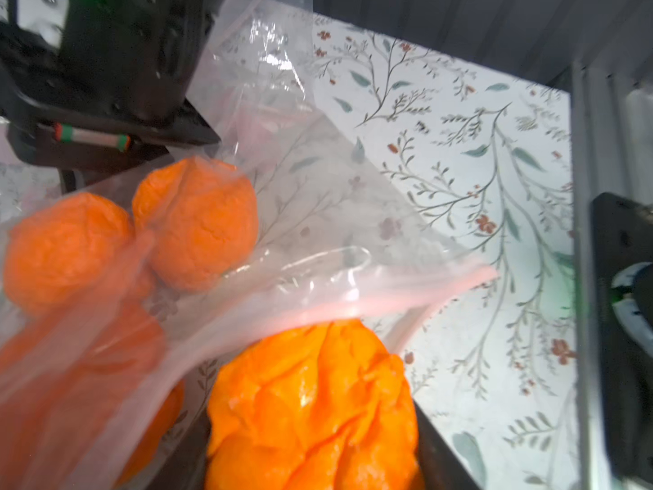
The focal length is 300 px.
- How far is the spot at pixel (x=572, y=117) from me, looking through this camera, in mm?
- roughly 330 mm
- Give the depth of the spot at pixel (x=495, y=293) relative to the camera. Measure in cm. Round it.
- roughly 22 cm
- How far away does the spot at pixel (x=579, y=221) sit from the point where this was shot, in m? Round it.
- roughly 0.26 m
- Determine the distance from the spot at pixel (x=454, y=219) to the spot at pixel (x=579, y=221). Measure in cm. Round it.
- roughly 11 cm
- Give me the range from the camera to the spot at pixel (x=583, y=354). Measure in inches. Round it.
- roughly 8 in
